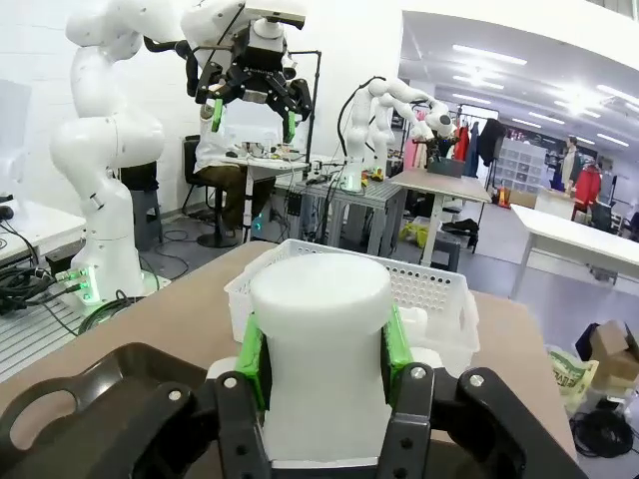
<question>Please determine how far apart point (178, 80) and point (260, 130) are. Report lengths in feet. Digits only.</question>
<answer>4.2</answer>
<question>Point (162, 172) is further than point (238, 74) by how much in feet? Digits only.</question>
<answer>9.4</answer>
<question>Which object lies further away from the lens, point (260, 130) or point (178, 80)?</question>
<answer>point (178, 80)</answer>
<question>How far back from the lens is point (520, 334) in feet? Digits only.</question>
<answer>1.7</answer>
